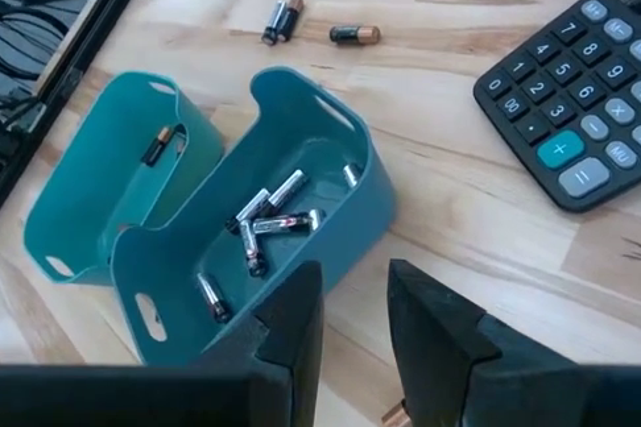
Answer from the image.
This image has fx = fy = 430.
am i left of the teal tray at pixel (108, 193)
Nope.

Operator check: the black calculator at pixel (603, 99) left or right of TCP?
right

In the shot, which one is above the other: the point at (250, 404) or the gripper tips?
The gripper tips.

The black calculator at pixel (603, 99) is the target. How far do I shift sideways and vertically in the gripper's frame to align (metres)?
right 0.154; up 0.030

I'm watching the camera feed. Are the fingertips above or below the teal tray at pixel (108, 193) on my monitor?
Below.

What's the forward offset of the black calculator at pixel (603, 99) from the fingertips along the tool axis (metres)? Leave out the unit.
0.151

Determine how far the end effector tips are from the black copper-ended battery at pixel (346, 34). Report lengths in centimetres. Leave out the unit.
32.8

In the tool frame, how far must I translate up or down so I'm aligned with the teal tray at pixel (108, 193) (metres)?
down 0.094

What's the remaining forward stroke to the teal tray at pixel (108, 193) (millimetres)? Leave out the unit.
353

